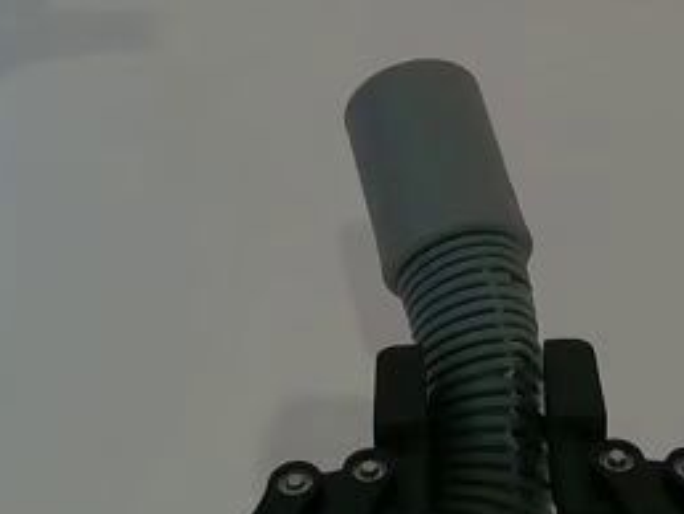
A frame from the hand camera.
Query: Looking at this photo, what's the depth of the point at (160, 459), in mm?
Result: Roughly 305 mm.
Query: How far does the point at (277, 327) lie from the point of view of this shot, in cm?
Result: The depth is 33.1 cm.
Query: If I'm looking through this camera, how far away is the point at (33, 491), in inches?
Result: 11.8 in.
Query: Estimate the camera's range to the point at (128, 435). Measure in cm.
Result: I'd say 31.0 cm.
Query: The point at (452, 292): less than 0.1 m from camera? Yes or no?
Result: No
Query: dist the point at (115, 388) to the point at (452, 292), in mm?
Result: Just about 172 mm.
